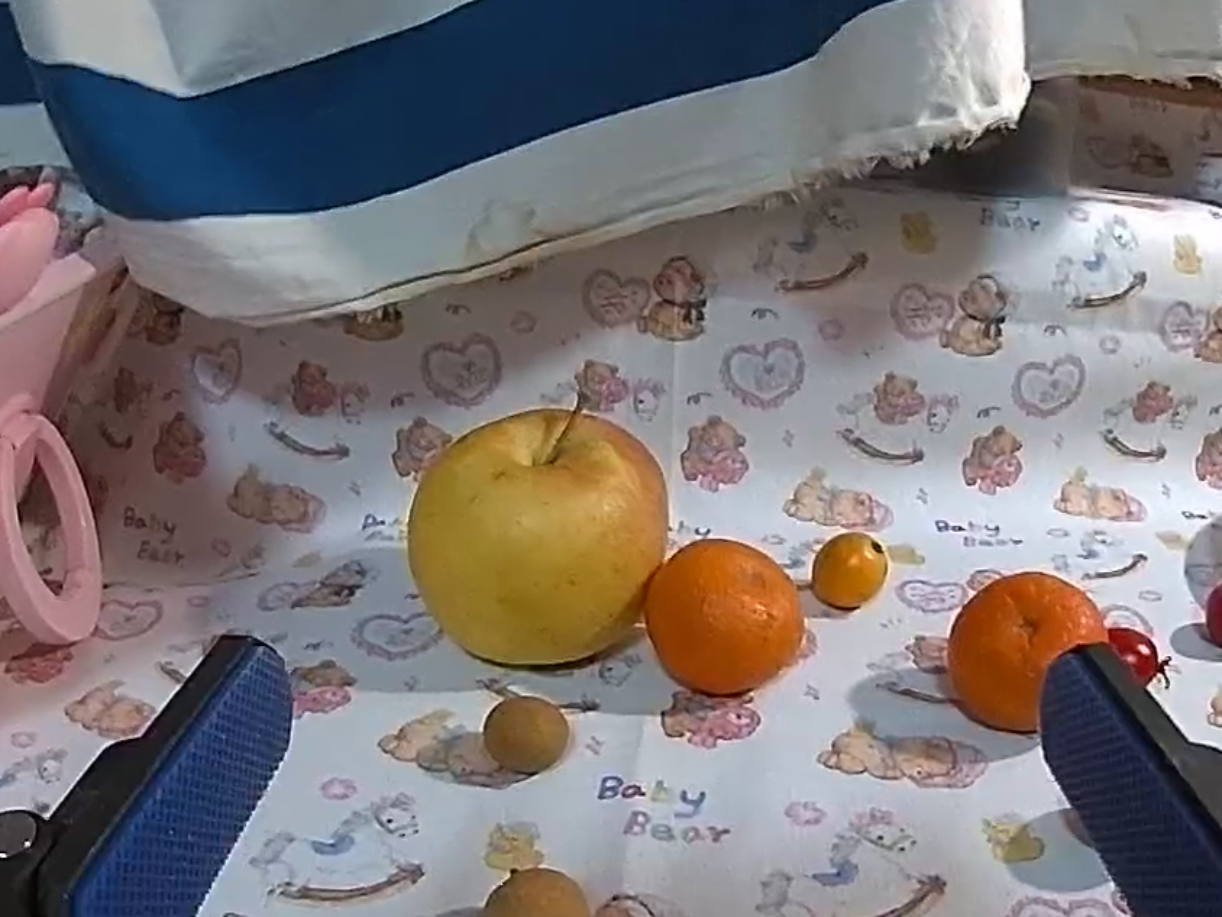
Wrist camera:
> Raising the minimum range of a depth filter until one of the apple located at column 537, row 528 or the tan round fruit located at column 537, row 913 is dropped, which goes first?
the tan round fruit
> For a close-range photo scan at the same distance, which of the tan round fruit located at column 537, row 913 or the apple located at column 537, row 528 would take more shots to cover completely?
the apple
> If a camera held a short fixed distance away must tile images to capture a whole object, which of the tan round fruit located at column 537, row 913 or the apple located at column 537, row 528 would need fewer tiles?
the tan round fruit
